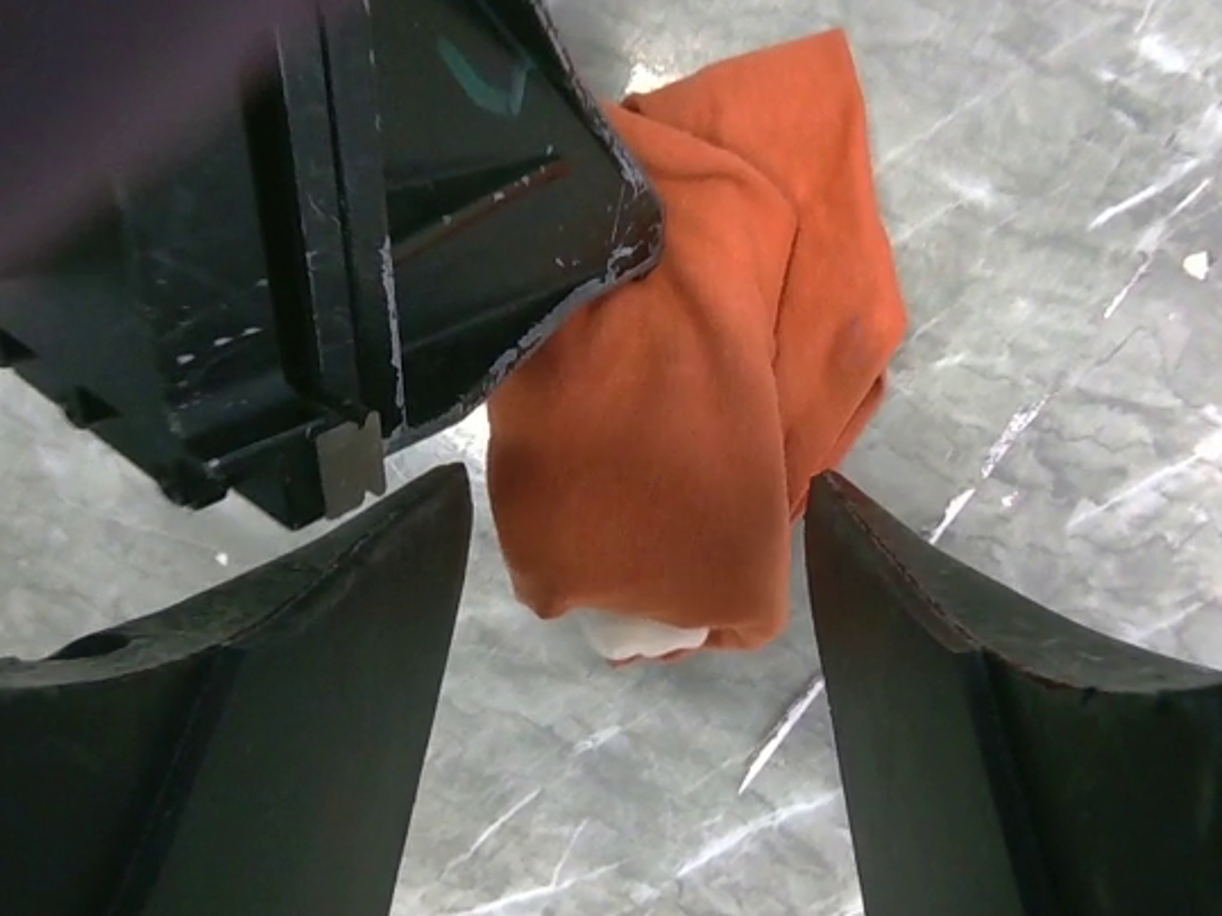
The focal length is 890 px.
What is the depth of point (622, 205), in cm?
14.7
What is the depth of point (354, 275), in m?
0.087
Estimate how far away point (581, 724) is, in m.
0.198
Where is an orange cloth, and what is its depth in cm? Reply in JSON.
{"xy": [663, 436], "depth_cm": 15.9}
